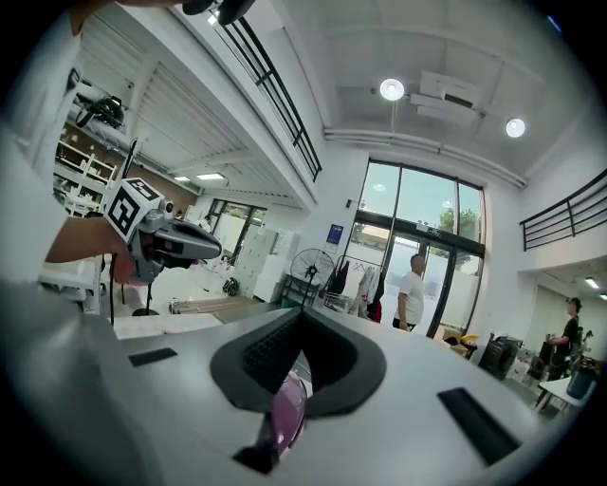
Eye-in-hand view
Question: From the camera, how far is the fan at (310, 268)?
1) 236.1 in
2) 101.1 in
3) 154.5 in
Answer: 2)

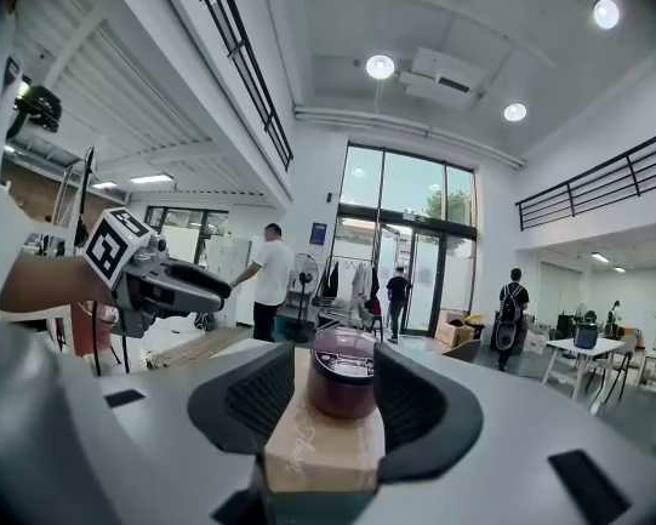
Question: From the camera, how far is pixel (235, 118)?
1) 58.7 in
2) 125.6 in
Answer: 1)

